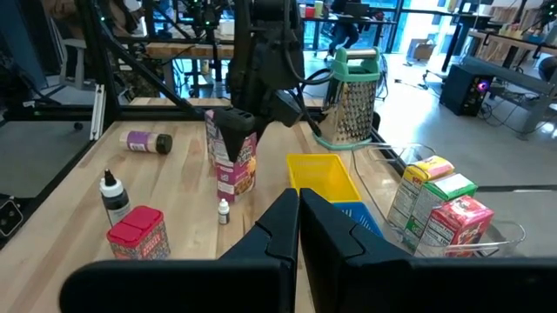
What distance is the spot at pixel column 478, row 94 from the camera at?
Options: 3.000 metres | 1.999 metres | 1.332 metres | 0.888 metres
3.000 metres
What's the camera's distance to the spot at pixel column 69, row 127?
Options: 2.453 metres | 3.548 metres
2.453 metres
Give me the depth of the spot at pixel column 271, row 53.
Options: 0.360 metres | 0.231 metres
0.360 metres
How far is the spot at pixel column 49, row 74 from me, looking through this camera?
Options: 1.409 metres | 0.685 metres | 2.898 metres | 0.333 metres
2.898 metres
